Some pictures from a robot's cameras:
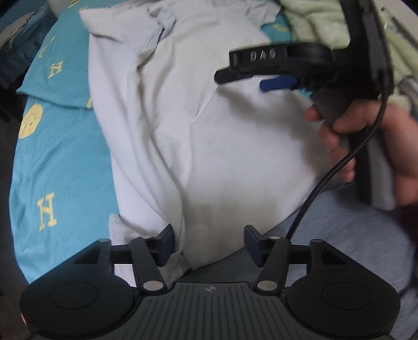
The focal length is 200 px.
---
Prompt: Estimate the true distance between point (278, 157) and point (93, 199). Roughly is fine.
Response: 24 cm

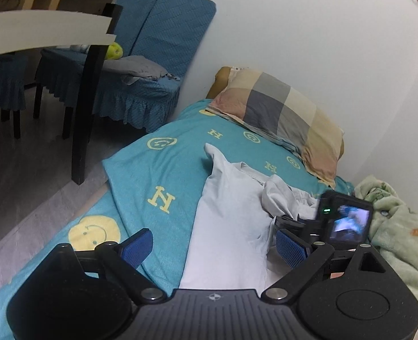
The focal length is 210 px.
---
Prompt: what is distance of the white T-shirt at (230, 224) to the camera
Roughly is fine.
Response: Roughly 36 cm.

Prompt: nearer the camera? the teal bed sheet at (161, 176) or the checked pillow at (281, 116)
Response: Looks like the teal bed sheet.

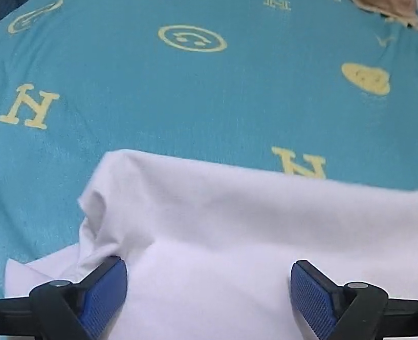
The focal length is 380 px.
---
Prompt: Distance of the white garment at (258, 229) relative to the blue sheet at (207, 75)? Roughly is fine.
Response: About 20 cm apart.

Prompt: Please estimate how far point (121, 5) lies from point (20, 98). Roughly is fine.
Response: approx 22 cm

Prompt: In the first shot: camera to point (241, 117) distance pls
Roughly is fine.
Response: Depth: 26 cm.

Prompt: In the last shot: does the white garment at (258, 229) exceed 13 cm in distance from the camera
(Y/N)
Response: Y

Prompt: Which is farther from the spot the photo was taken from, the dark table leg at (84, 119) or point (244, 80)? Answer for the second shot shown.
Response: point (244, 80)

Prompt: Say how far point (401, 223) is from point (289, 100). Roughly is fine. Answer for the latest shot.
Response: Close to 18 cm.

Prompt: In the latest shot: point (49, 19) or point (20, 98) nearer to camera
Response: Point (20, 98) is closest.

